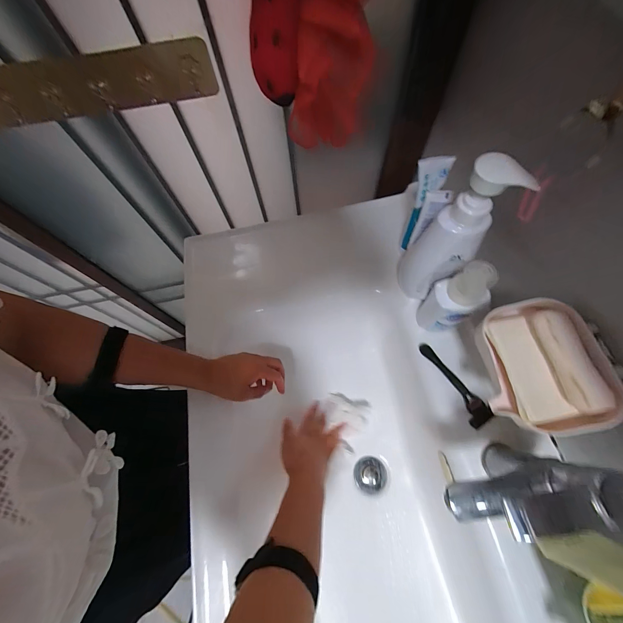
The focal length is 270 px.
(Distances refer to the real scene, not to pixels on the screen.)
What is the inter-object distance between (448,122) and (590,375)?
1.689ft

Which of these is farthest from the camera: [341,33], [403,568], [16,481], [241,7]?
[403,568]

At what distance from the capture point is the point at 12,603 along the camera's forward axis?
0.433 feet

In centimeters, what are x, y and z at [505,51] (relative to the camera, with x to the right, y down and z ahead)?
(30.6, -40.9, 42.6)

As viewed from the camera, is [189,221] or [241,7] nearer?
[241,7]

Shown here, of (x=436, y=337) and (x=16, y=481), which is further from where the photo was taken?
(x=436, y=337)

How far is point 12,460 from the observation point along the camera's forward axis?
19.1cm

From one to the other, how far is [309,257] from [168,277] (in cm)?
38.0

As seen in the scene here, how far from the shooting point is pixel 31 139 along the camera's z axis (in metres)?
0.407

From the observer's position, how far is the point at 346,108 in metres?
0.341

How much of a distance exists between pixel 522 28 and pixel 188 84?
48.5cm

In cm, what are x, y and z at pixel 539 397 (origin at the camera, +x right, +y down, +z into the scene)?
(22.6, 8.6, 26.9)

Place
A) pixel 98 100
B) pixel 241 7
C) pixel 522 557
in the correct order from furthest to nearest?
pixel 522 557
pixel 98 100
pixel 241 7

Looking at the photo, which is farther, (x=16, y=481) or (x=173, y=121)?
(x=173, y=121)

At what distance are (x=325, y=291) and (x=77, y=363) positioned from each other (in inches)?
18.10

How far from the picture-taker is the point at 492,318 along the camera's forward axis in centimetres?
30.2

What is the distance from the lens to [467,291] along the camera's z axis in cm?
33.6

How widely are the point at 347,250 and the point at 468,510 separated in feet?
1.553

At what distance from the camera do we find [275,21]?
0.280 m

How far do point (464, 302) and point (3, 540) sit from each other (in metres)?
0.437

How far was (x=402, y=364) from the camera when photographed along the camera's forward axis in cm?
53.4

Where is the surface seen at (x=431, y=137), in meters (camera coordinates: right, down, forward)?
(0.236, -0.342, 0.534)

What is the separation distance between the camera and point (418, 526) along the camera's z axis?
46.8 centimetres
